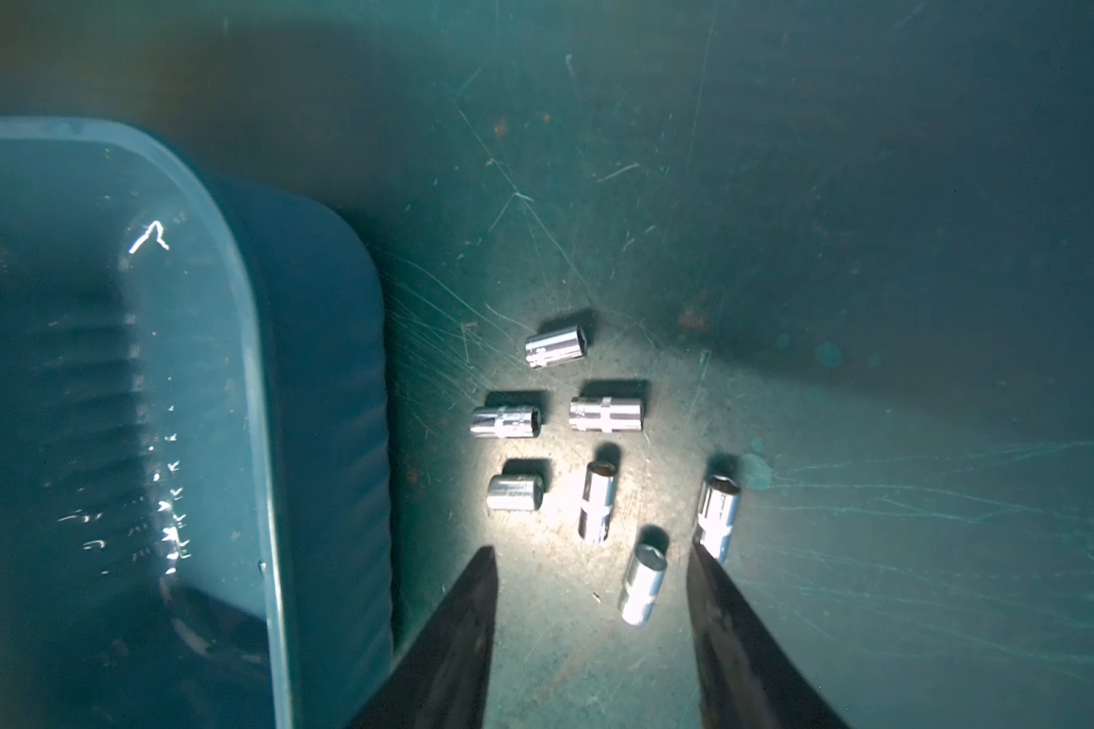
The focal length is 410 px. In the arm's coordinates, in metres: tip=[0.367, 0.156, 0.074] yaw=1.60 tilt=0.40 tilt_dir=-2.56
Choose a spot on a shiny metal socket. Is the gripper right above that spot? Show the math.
Shiny metal socket: at (553, 347)
Spot straight below the gripper: (618, 479)
Gap right in the image ≈ -0.024 m
Gap up in the image ≈ 0.046 m
Image right, in the arm's axes = (cos(yaw), sin(yaw)) = (cos(1.60), sin(1.60)) = (-0.029, 1.000)
Image up, in the arm's axes = (-sin(yaw), cos(yaw)) = (-1.000, -0.029)
Move = gap right × image right + gap up × image up = -0.024 × (-0.029, 1.000) + 0.046 × (-1.000, -0.029) = (-0.045, -0.025) m
Target = tip + move = (0.367, 0.156) + (-0.045, -0.025) = (0.322, 0.131) m
Length of the move = √((-0.045)² + (-0.025)²) = 0.051 m
Lined up (within 0.02 m)? 0.051 ≥ 0.02, so no
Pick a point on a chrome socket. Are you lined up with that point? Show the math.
Chrome socket: at (504, 421)
Spot straight below the gripper: (618, 479)
Gap right in the image ≈ -0.042 m
Gap up in the image ≈ 0.019 m
Image right, in the arm's axes = (cos(yaw), sin(yaw)) = (cos(1.60), sin(1.60)) = (-0.029, 1.000)
Image up, in the arm's axes = (-sin(yaw), cos(yaw)) = (-1.000, -0.029)
Move = gap right × image right + gap up × image up = -0.042 × (-0.029, 1.000) + 0.019 × (-1.000, -0.029) = (-0.018, -0.043) m
Target = tip + move = (0.367, 0.156) + (-0.018, -0.043) = (0.349, 0.113) m
Length of the move = √((-0.018)² + (-0.043)²) = 0.047 m
Lined up (within 0.02 m)? 0.047 ≥ 0.02, so no
